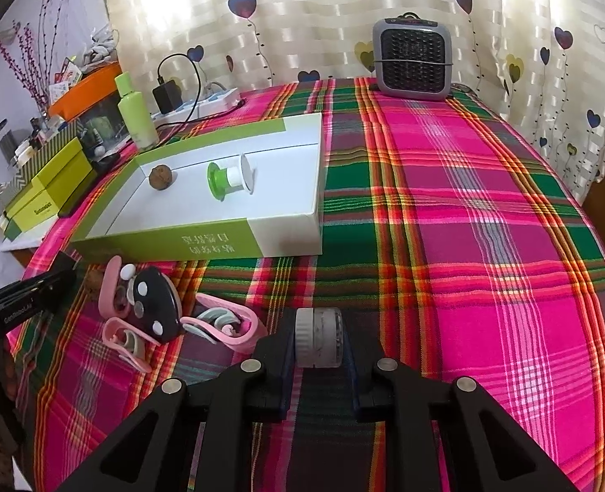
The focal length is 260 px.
From the camera, how far is pixel (204, 76)?
Answer: 510 mm
Could you figure out which of pixel (417, 146) and pixel (273, 249) is farther away?
Answer: pixel (417, 146)
How far is it from pixel (204, 76) over to pixel (417, 146)?
Answer: 557 mm
